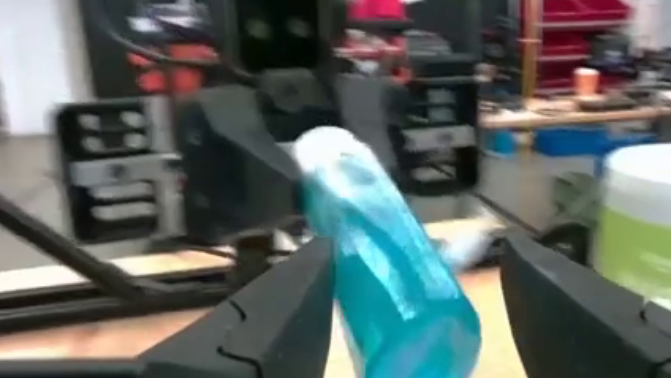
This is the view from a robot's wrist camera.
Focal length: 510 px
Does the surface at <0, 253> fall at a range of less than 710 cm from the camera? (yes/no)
Yes.

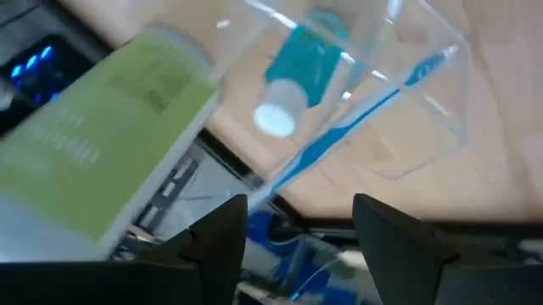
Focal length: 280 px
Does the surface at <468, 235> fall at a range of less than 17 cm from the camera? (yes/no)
No.

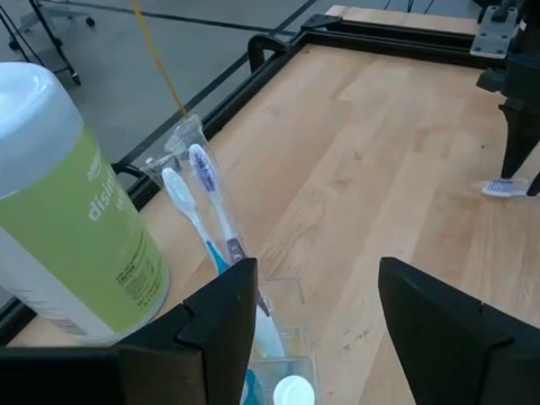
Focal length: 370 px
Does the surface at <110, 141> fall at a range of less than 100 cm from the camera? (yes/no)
No.

